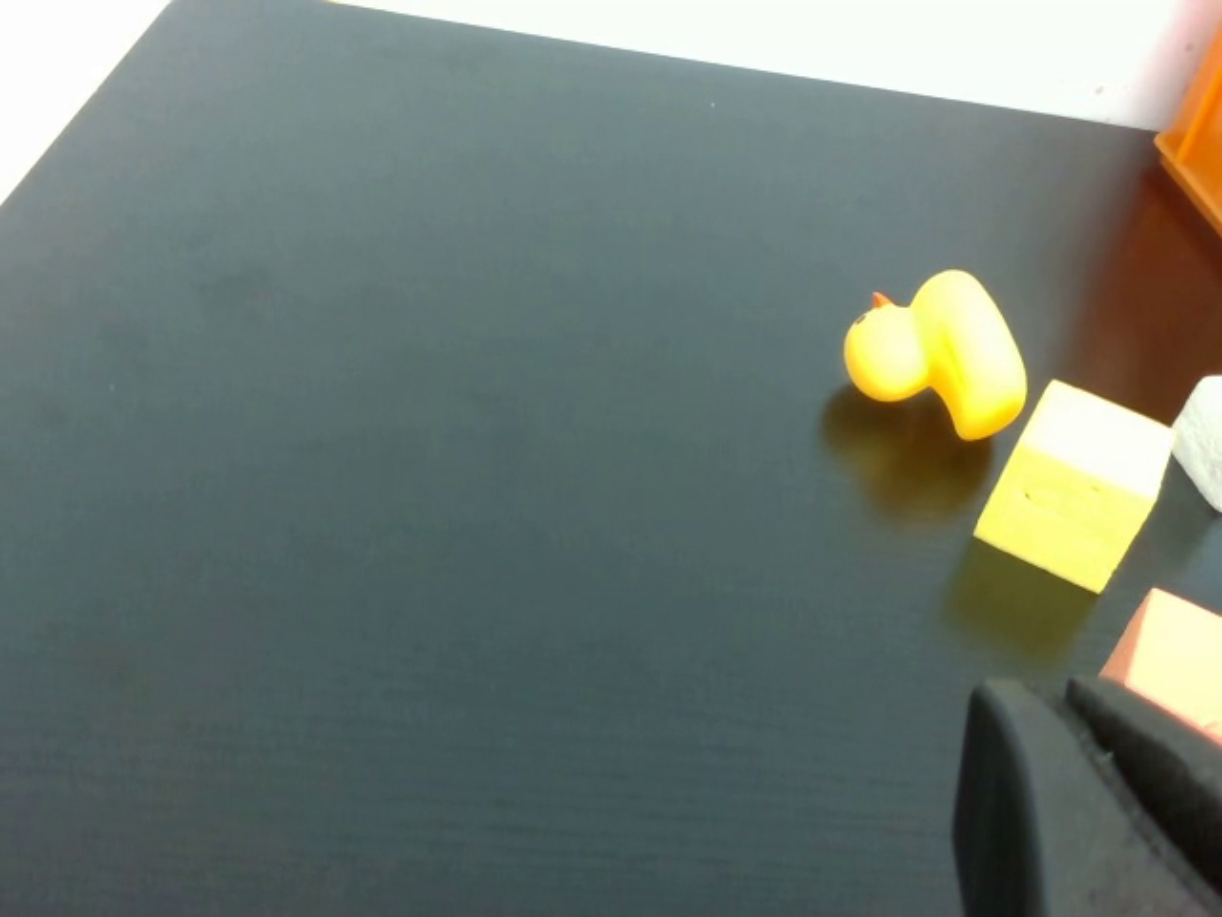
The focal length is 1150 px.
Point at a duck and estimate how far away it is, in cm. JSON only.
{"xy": [948, 342], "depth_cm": 34.6}
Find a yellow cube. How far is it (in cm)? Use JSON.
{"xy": [1079, 482], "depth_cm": 30.3}
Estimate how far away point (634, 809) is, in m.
0.248
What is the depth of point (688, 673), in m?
0.277
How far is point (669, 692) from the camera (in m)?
0.272
